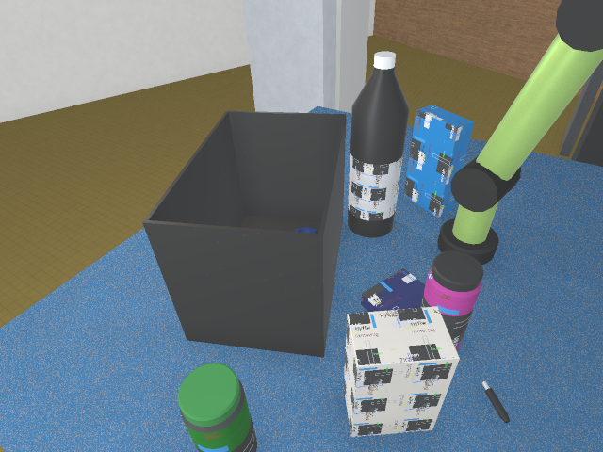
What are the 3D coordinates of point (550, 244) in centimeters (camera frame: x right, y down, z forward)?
(43.9, 3.2, 70.0)

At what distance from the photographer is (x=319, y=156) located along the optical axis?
2.247ft

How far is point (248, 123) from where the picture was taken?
2.191 feet

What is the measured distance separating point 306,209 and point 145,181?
1887mm

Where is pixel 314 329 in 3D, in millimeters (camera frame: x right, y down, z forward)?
(16, 132, 508)

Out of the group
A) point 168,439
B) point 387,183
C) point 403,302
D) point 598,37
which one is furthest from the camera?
point 387,183

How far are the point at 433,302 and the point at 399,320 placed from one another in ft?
0.328

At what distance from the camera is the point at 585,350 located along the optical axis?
0.537 metres

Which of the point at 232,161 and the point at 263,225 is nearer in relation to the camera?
the point at 232,161

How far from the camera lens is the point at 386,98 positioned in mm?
579

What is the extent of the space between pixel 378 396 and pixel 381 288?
0.215 metres

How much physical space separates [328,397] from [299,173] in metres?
0.379

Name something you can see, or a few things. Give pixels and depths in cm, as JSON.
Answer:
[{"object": "jar", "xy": [453, 290], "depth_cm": 45.6}, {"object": "box", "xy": [397, 370], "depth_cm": 37.6}, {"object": "plug", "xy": [496, 403], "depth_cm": 47.8}]

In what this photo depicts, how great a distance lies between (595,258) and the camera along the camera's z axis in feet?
2.195

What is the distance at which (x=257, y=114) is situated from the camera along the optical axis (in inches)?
25.75

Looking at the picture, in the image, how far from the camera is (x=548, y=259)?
67.2cm

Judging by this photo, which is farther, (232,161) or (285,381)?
(232,161)

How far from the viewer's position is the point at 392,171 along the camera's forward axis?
649 mm
